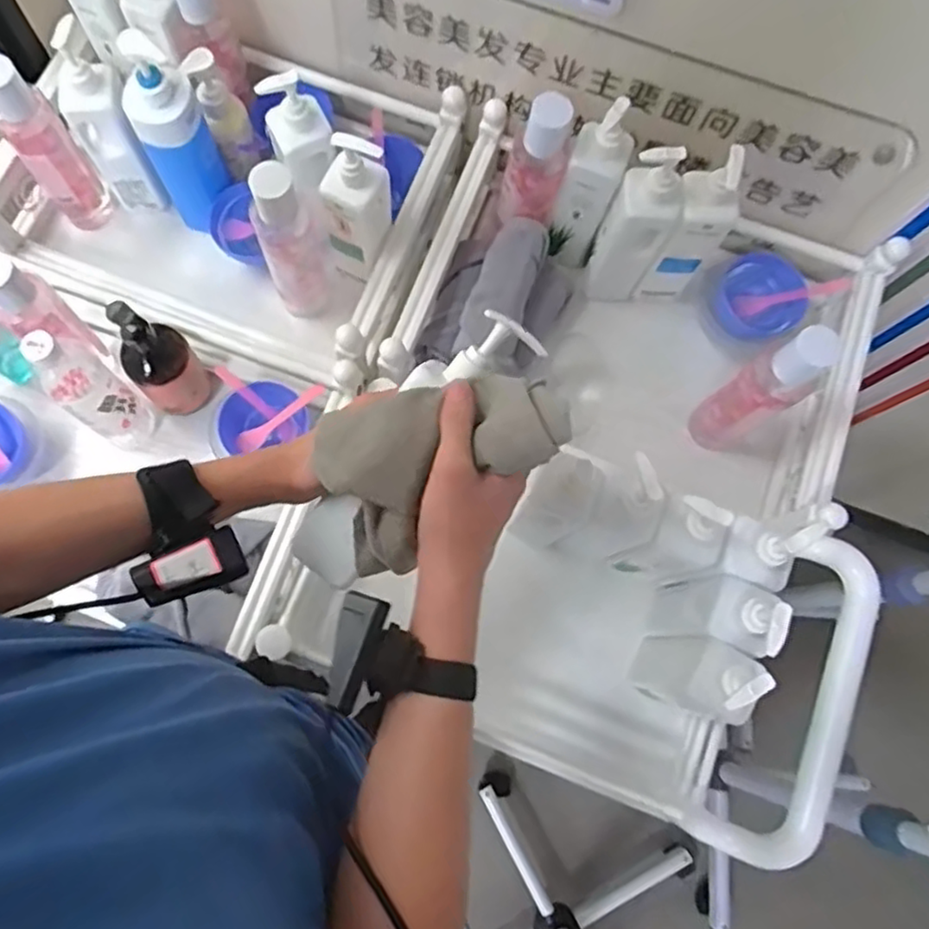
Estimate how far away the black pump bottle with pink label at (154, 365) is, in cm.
72.4
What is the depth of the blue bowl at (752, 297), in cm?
81.2
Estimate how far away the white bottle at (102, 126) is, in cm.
77.7
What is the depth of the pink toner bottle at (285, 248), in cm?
74.8
